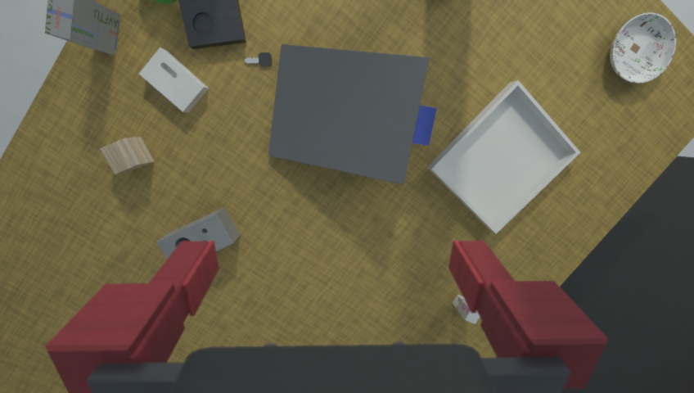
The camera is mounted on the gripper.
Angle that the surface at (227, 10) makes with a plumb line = 90°
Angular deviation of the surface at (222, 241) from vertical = 90°
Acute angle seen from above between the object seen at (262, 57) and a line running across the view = 3°
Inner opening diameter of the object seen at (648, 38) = 3.9 in
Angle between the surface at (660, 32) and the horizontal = 50°
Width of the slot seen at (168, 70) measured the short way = 0.4 in
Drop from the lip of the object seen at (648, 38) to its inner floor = 0.7 in
